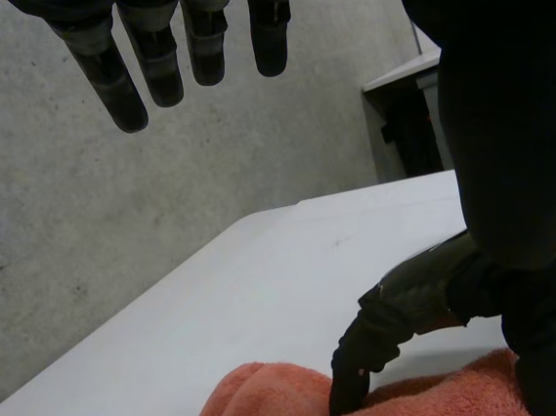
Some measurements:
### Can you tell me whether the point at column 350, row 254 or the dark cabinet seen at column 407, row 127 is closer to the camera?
point at column 350, row 254

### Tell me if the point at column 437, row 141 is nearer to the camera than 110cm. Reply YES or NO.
NO

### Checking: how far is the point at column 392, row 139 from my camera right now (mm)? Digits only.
1910

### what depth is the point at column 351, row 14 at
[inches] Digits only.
68.6

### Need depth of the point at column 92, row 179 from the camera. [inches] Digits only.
27.6

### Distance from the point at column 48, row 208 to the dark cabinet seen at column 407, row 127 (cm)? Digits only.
167.0

